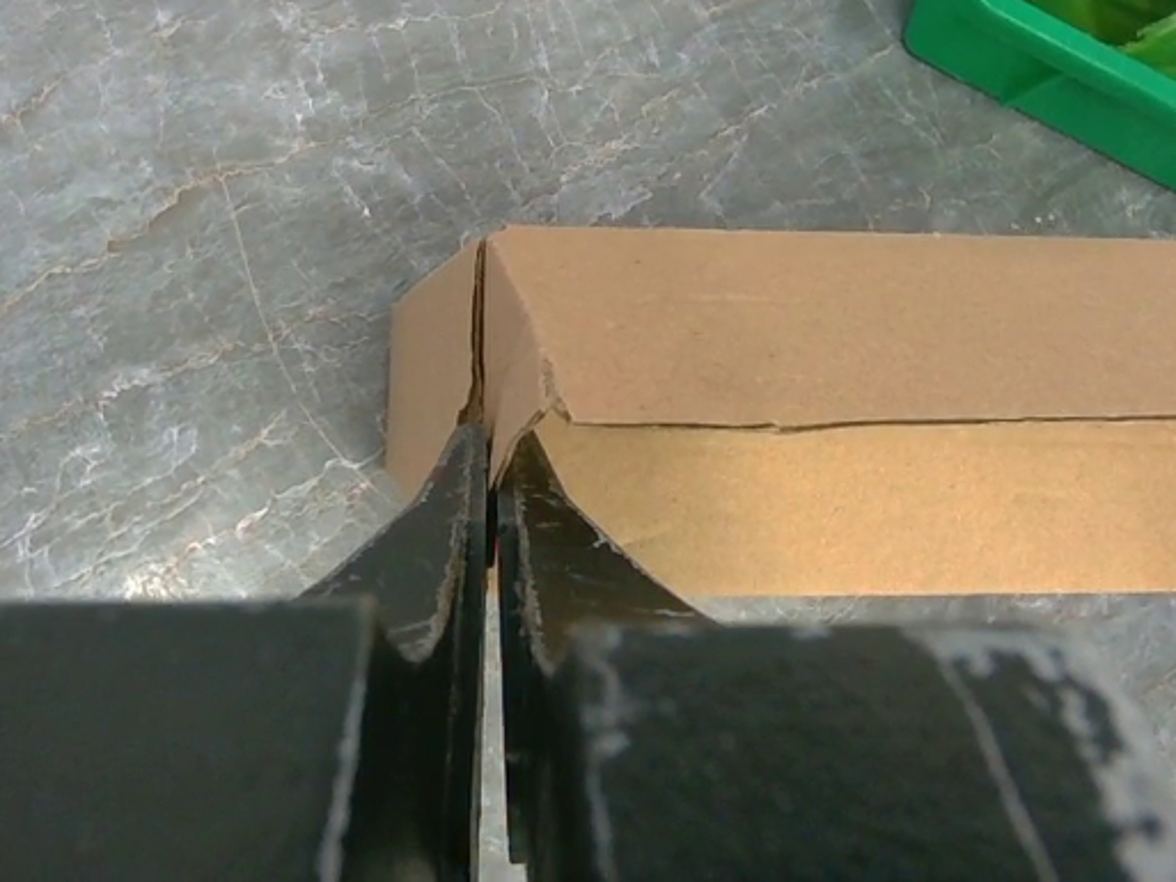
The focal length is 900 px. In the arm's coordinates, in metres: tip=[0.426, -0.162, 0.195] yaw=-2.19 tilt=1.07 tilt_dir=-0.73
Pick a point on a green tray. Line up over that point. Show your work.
Green tray: at (975, 21)
Where the gripper would land: (400, 482)
Offset right in the picture: about 0.216 m
Offset up in the picture: about 0.175 m
Picture right, in the arm's axes = (cos(yaw), sin(yaw)) = (cos(-2.19), sin(-2.19)) = (-0.580, -0.814)
Picture up, in the arm's axes = (-sin(yaw), cos(yaw)) = (0.814, -0.580)
Move = offset right * picture right + offset up * picture up = 0.216 * (-0.580, -0.814) + 0.175 * (0.814, -0.580) = (0.017, -0.277) m
Goal = tip + move = (0.426, -0.162) + (0.017, -0.277) = (0.443, -0.439) m
Distance to move = sqrt(0.017^2 + (-0.277)^2) = 0.278 m
Lined up to begin with (within 0.02 m)? 0.278 >= 0.02, so no
